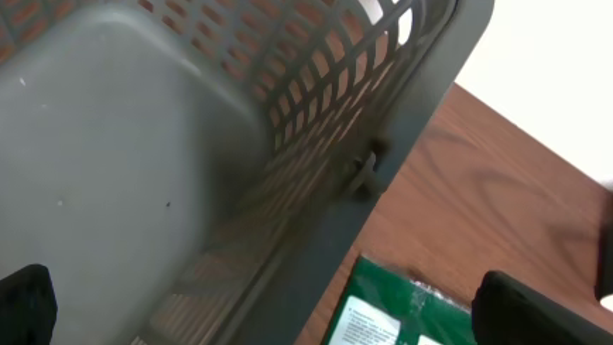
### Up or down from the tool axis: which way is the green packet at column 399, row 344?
down

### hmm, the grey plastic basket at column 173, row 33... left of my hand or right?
left

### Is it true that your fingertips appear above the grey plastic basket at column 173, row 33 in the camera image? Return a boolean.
false

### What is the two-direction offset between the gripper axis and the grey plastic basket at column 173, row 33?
left by 9.2 centimetres, down by 3.8 centimetres

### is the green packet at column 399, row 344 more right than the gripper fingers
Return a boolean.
true

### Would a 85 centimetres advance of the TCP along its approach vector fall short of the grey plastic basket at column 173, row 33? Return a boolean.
false

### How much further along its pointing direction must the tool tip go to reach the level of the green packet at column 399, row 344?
20.8 centimetres

